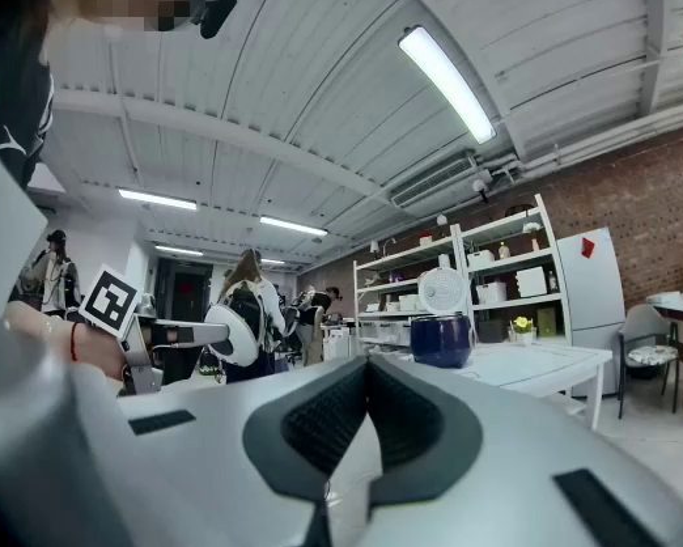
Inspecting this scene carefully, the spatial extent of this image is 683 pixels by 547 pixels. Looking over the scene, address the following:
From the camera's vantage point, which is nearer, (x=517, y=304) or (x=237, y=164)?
(x=517, y=304)

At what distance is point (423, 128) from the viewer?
63.53 inches

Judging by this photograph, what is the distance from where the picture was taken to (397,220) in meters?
3.536

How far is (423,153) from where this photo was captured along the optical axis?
77.52 inches

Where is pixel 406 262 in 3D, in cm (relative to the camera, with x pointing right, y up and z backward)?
(103.5, 17.3, -304.1)

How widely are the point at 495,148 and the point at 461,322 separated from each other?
93.47 inches

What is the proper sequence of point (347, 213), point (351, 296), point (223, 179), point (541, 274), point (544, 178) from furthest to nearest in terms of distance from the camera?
point (351, 296), point (347, 213), point (223, 179), point (544, 178), point (541, 274)

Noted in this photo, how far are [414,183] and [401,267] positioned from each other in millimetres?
1487

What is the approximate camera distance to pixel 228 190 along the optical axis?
8.795 ft

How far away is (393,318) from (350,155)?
240.1 centimetres

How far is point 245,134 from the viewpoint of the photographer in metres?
1.648

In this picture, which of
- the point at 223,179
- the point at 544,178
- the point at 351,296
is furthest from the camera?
the point at 351,296

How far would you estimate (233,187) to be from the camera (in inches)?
103.47

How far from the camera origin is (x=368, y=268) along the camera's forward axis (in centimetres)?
336.9

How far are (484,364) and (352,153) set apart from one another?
2322 millimetres

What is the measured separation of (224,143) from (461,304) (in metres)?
2.667

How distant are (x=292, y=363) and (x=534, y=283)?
13.418 ft

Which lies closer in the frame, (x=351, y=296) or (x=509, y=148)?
(x=509, y=148)

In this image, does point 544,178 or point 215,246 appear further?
point 215,246

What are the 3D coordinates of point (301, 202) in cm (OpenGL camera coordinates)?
(-67.2, 115.5, -311.1)

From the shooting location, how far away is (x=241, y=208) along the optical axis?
3.228 m

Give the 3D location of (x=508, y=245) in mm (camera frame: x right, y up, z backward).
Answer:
(2051, 327, -1911)

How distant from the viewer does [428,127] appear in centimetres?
158.6
